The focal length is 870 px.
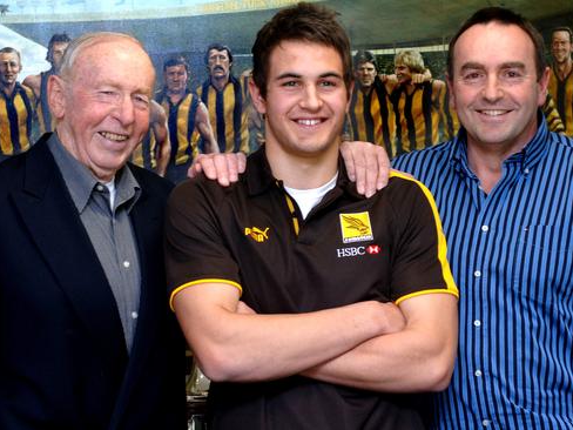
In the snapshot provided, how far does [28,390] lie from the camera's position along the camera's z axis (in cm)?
181

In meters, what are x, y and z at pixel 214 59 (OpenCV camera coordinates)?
(-0.28, -0.60, 3.35)

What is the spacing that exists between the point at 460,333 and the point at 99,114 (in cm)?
96

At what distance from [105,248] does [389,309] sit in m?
0.64

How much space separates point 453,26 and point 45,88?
1567 mm

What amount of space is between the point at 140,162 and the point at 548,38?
162 cm

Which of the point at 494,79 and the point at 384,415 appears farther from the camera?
the point at 494,79

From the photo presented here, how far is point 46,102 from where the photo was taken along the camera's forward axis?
334cm

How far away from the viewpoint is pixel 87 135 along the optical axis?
194 cm

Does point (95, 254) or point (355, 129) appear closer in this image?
point (95, 254)

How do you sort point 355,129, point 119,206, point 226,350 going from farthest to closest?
point 355,129
point 119,206
point 226,350

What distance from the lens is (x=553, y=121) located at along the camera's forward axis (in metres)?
3.32

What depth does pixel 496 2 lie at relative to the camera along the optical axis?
334 centimetres

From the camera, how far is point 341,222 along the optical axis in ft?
5.89

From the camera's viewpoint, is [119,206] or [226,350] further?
[119,206]

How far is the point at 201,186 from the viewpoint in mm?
1844

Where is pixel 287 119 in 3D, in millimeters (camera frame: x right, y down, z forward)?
(1, -199, 1816)

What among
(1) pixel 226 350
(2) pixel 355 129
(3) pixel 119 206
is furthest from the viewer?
(2) pixel 355 129

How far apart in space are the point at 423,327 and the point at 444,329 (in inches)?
2.0

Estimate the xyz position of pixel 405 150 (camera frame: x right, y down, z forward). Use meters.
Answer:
(0.46, -0.25, 3.35)

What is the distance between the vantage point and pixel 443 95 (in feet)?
11.0

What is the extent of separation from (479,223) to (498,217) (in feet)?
0.15

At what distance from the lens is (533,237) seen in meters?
2.00
